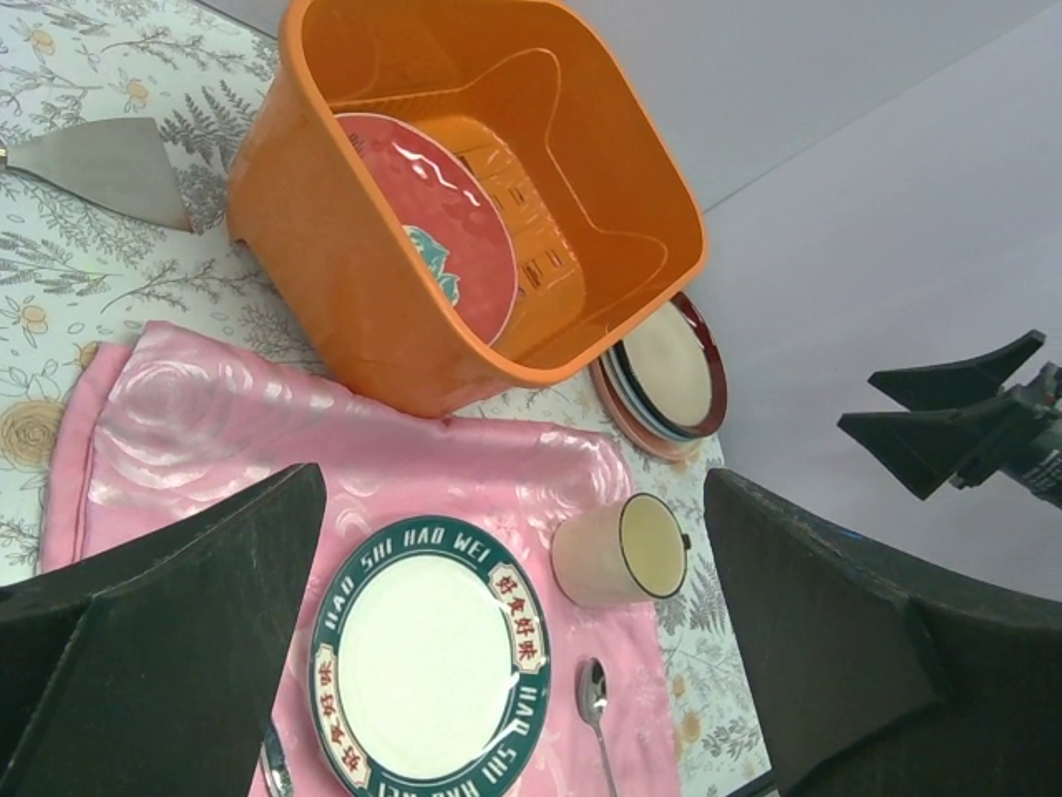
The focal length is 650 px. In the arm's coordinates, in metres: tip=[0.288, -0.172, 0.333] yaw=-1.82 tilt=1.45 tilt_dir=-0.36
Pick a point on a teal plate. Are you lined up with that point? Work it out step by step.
Teal plate: at (428, 648)
Where the gripper would land if lowered vertically: (128, 644)
Error right in the picture ≈ 0.190 m
Error up in the picture ≈ 0.021 m
Picture right, in the arm's axes = (cos(yaw), sin(yaw)) = (cos(-1.82), sin(-1.82)) = (-0.247, -0.969)
Picture up, in the arm's axes = (-sin(yaw), cos(yaw)) = (0.969, -0.247)
Move = error right × picture right + error up × picture up = 0.190 × (-0.247, -0.969) + 0.021 × (0.969, -0.247) = (-0.027, -0.189) m
Goal = tip + move = (0.288, -0.172) + (-0.027, -0.189) = (0.261, -0.361) m
Distance to move = √((-0.027)² + (-0.189)²) = 0.191 m
Lined up (within 0.02 m)? 0.191 ≥ 0.02, so no
